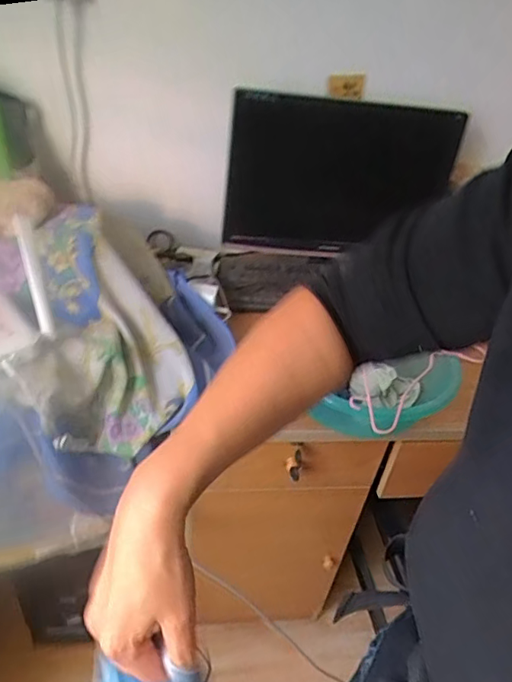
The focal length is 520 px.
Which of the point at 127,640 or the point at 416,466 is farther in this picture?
the point at 416,466

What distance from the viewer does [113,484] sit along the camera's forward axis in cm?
78.9

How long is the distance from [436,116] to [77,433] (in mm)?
817

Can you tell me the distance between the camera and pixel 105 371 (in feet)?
2.34

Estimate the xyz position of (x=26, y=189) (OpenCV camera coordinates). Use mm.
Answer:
(-319, -210, 728)

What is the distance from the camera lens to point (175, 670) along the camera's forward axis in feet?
1.05

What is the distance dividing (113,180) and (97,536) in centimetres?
69.2

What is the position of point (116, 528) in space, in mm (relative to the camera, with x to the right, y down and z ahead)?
(-86, 116, 322)

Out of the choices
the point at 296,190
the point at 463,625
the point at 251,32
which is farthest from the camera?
the point at 296,190

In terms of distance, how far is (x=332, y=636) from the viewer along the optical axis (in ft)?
3.95

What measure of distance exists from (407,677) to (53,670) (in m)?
1.07

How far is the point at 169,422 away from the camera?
0.75m

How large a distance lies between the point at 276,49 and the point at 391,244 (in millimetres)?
688

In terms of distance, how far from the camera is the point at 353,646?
1199mm

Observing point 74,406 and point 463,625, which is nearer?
point 463,625

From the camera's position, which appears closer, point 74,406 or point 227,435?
point 227,435

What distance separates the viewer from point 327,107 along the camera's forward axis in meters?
0.91

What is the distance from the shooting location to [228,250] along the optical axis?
1083 millimetres

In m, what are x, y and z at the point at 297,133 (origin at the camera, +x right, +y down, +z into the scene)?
(0.074, -0.372, 0.938)

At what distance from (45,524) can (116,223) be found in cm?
50.1

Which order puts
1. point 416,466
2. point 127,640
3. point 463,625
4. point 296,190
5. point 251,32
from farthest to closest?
point 296,190 > point 416,466 > point 251,32 > point 127,640 > point 463,625

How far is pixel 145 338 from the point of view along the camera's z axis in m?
0.77

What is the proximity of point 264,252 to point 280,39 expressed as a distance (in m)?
0.38
